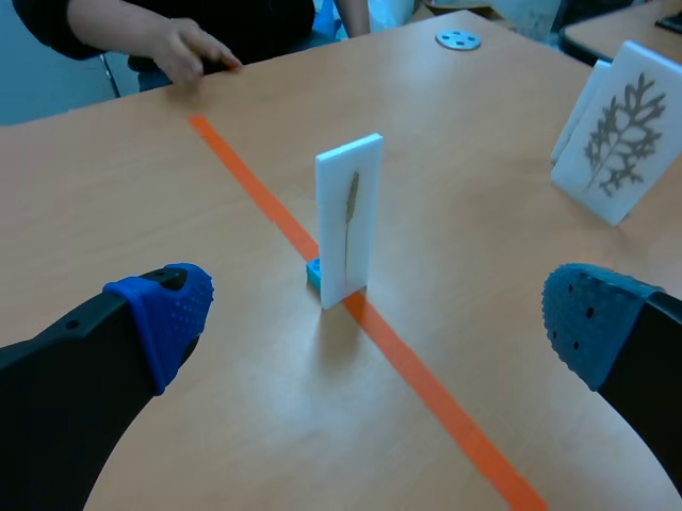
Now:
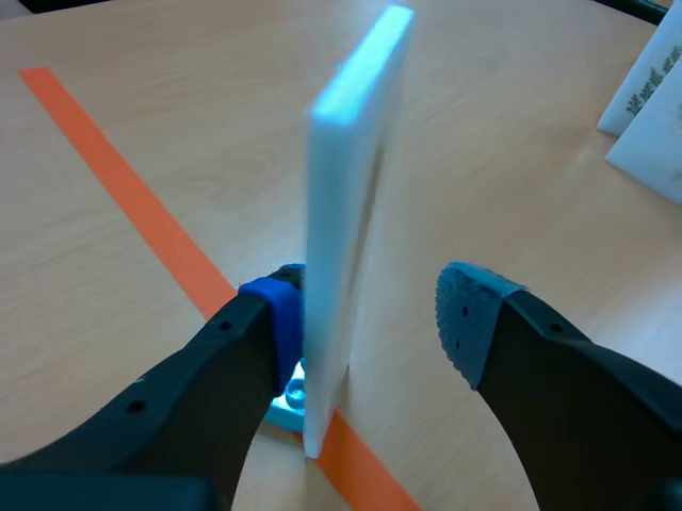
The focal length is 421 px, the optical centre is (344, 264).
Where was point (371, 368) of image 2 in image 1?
[382, 281]
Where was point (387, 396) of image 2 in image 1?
[389, 293]
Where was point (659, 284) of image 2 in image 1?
[559, 253]
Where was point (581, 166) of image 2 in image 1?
[531, 183]
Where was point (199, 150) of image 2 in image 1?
[293, 167]
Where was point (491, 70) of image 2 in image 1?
[485, 117]
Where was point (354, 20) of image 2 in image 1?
[392, 80]
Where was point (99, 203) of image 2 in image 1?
[241, 194]
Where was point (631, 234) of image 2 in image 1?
[551, 225]
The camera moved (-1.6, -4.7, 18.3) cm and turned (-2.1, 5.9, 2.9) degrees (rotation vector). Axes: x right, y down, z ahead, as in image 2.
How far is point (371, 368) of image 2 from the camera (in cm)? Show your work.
Match in image 1: (382, 281)
Lens distortion: small
Corrected for the turn = (382, 281) rotated by (2.1, -5.9, -2.9) degrees = (339, 265)
Disparity in y = 265 - 368 = -103 px
Pixels from centre = 265 - 264 = 1 px
Depth = (focal length · move down - pixels from centre · move ahead) / disparity = (421 · (-4.7) - 1 · 18.3) / (-103) = (-1978.7 - 18.3) / (-103) = -1997 / (-103) = 19.4 cm
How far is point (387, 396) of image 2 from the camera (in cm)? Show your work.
Match in image 1: (389, 293)
Lens distortion: small
Corrected for the turn = (389, 293) rotated by (2.1, -5.9, -2.9) degrees = (346, 276)
Disparity in y = 276 - 396 = -120 px
Pixels from centre = 276 - 264 = 12 px
Depth = (focal length · move down - pixels from centre · move ahead) / disparity = (421 · (-4.7) - 12 · 18.3) / (-120) = (-1978.7 - 219.6) / (-120) = -2198.3 / (-120) = 18.3 cm
